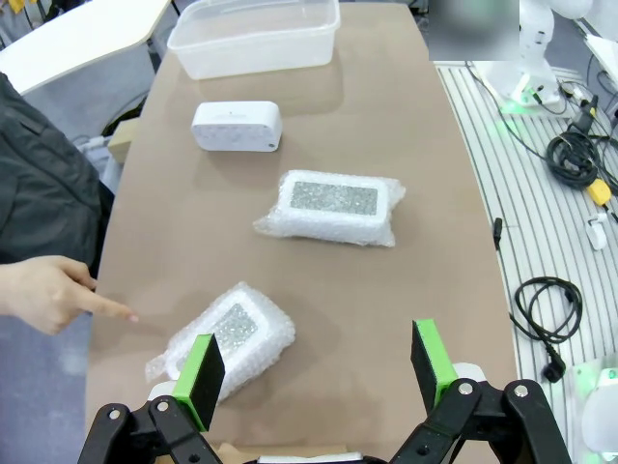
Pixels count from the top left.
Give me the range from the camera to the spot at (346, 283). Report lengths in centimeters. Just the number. 45.0
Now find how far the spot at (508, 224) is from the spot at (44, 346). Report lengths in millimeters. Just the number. 1990
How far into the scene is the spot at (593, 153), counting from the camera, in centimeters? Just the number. 63.7
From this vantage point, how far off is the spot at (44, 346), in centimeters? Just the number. 136.2
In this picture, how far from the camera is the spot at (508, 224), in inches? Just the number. 24.1
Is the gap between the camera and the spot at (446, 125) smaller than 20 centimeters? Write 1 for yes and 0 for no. 0
